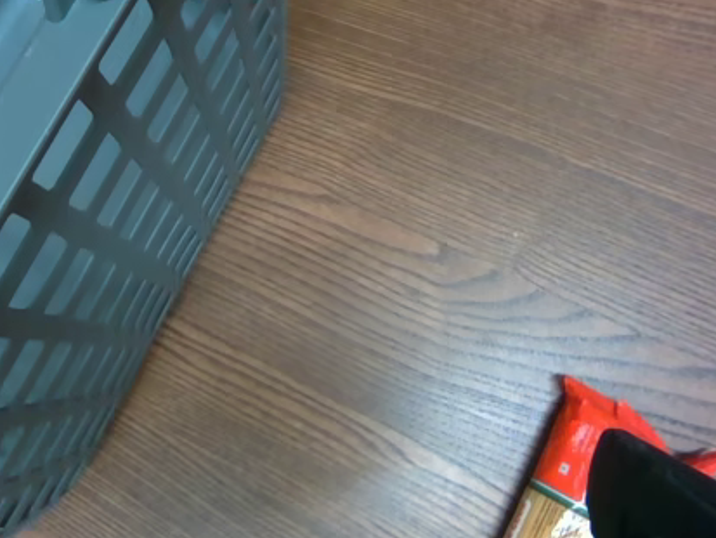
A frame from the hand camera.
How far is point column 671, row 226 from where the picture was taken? ~39.0 cm
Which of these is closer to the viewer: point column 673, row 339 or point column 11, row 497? Point column 11, row 497
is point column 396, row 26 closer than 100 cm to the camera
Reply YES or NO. YES
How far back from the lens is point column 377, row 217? ~38.7 cm
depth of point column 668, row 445 ~36.4 cm
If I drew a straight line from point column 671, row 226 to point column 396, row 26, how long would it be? ~23.0 cm
